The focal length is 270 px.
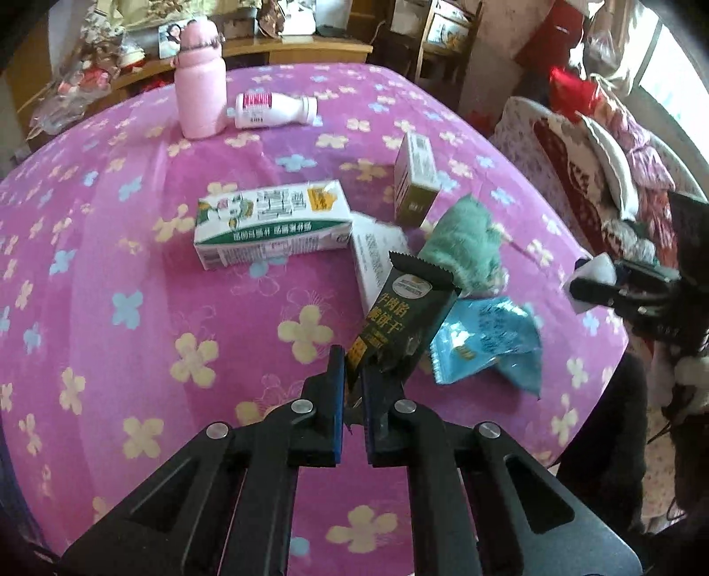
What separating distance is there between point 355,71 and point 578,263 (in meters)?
0.652

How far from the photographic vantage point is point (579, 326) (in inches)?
9.42

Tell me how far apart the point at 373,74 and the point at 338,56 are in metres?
0.794

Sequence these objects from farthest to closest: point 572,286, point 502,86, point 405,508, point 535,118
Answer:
point 502,86 → point 535,118 → point 572,286 → point 405,508

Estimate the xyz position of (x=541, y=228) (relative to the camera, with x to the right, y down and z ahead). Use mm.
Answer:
(271, -86, 313)

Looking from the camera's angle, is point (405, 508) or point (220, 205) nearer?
point (405, 508)

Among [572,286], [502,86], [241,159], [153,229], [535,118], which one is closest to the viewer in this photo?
[572,286]

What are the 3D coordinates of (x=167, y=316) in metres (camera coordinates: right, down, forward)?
(-0.138, 0.020, 0.171)

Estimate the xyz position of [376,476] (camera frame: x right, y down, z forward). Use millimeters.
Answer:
(16, 120, 145)

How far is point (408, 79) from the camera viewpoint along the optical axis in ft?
3.622

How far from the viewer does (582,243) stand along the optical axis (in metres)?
0.643

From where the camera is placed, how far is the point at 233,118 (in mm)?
297

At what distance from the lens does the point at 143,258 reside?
0.189 metres

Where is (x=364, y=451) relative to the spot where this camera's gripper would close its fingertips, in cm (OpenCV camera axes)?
(0.9, 6.8, 2.2)

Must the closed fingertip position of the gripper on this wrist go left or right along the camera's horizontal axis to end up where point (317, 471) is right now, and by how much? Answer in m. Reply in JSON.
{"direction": "left", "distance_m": 0.021}

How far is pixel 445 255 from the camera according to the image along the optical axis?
0.169 metres

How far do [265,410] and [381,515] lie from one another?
105 mm

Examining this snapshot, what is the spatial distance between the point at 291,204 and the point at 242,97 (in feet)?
0.712

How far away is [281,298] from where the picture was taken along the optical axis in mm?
196

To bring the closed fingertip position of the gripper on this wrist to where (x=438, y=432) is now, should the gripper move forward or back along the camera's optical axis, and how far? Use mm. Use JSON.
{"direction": "back", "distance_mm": 65}

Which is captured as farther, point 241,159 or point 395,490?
point 241,159

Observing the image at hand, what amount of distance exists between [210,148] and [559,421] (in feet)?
1.601

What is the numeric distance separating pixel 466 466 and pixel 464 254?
138mm

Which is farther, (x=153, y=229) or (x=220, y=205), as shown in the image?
(x=153, y=229)

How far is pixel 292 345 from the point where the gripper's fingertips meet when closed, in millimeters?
64

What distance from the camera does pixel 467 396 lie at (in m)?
0.181

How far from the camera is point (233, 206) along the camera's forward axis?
0.601ft
